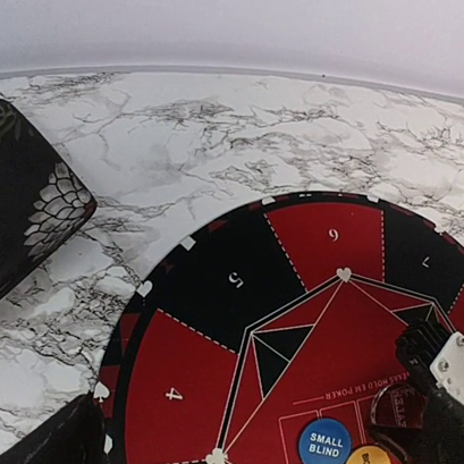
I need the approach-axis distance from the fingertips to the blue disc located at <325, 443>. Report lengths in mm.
about 118 millimetres
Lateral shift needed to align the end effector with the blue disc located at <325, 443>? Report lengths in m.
right: 0.055 metres
